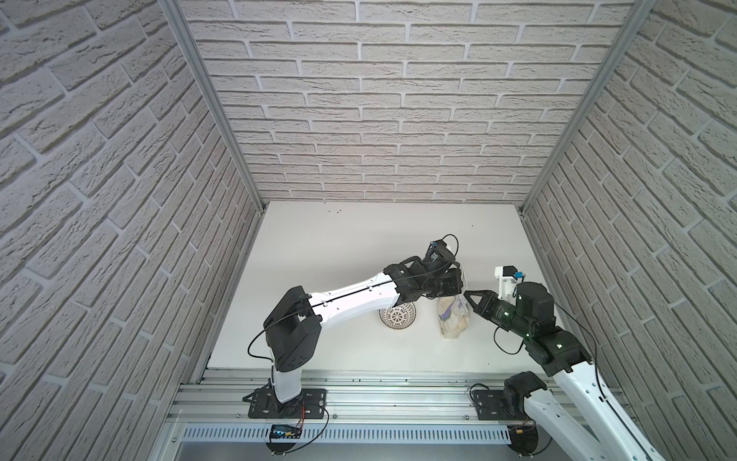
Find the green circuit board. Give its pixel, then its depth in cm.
(285, 431), 72.5 cm
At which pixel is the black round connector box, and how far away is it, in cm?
(523, 437), 70.8 cm
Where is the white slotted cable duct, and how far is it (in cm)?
(237, 433), 71.0 cm
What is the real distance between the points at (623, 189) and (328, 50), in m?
0.908
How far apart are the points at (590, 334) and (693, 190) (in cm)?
50.6
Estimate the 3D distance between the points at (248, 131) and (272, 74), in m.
0.237
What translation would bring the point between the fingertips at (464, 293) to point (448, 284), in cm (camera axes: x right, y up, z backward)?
-6.2, 4.0, 7.4
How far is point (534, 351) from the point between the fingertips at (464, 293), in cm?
24.1
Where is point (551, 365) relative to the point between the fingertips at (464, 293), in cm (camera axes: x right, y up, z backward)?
8.8, -8.1, 24.3
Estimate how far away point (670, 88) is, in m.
0.643
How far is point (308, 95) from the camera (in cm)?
89.0
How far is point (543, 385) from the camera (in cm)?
64.9
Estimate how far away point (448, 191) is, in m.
1.201
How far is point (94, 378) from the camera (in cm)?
53.9
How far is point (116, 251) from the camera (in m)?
0.574
